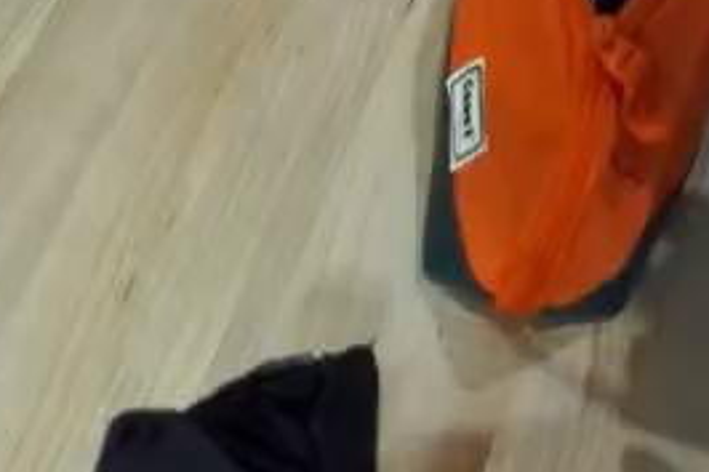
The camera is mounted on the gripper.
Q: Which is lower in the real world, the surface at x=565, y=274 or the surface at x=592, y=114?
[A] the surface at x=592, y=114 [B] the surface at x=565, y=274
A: [B]
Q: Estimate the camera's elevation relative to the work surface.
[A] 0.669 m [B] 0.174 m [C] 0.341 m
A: [C]
